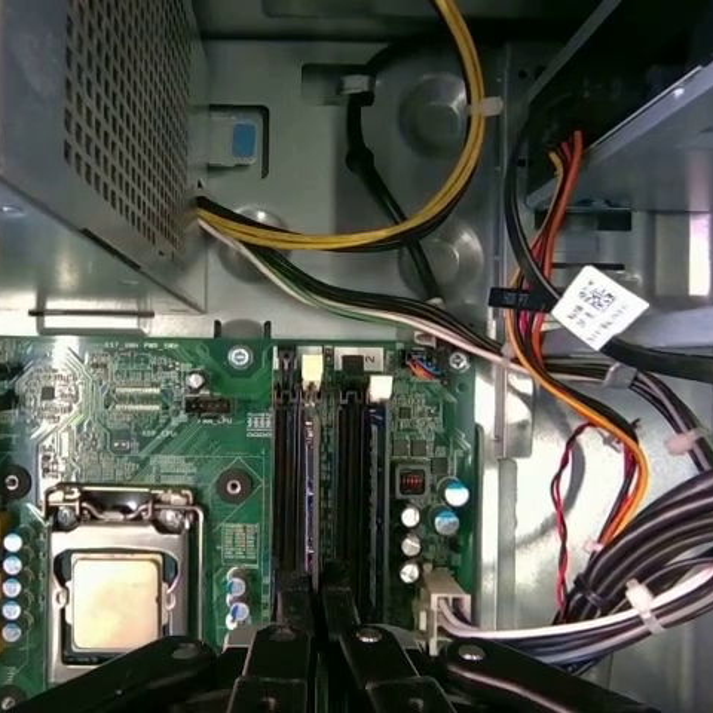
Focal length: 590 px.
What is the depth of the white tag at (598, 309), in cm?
11.0
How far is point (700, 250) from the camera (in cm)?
20.1
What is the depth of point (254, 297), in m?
0.206
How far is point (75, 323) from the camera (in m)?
0.202
